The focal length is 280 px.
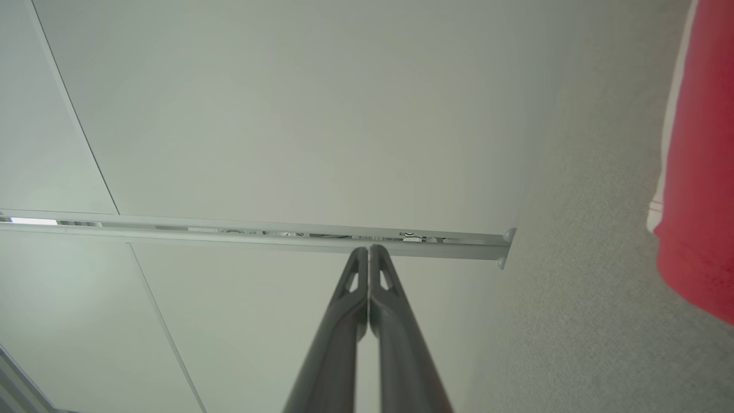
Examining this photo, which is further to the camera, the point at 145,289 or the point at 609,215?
the point at 145,289

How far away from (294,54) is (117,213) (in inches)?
25.05

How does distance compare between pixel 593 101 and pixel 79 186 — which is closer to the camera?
pixel 593 101

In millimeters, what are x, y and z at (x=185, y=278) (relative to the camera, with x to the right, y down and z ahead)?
(-532, 145, 824)

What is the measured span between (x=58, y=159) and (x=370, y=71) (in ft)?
2.618

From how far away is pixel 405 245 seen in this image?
72.1cm

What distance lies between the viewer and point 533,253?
0.321 m

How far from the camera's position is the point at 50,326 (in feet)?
3.288

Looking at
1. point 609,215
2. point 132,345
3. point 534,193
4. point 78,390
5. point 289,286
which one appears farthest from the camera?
point 78,390

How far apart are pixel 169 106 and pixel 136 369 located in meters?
1.062

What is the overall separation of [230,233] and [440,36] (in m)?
0.654

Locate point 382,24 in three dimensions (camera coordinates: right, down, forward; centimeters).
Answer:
(2.8, -36.7, 50.0)

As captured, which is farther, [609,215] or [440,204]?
[440,204]

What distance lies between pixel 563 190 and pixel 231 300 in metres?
0.869

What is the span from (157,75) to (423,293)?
797mm

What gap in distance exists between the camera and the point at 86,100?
59.7 cm

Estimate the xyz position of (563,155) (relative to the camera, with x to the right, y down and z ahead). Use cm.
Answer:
(19.8, -7.4, 28.0)

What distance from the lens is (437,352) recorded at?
2.911 ft

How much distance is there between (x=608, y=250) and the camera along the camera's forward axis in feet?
0.671

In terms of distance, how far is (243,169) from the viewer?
655 millimetres

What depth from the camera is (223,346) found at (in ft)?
3.122

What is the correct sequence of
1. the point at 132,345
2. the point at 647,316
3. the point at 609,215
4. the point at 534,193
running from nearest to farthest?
the point at 647,316 → the point at 609,215 → the point at 534,193 → the point at 132,345

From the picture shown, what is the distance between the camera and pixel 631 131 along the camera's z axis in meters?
0.191
